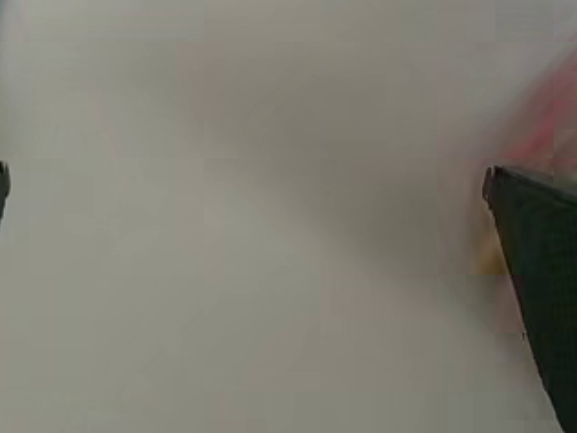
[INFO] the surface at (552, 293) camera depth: 0.09 meters
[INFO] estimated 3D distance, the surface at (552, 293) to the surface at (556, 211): 0.01 meters
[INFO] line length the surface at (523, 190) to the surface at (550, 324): 0.02 meters
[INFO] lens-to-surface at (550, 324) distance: 0.09 meters
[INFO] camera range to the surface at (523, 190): 0.10 meters
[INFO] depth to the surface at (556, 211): 0.09 meters
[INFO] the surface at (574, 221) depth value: 0.09 meters
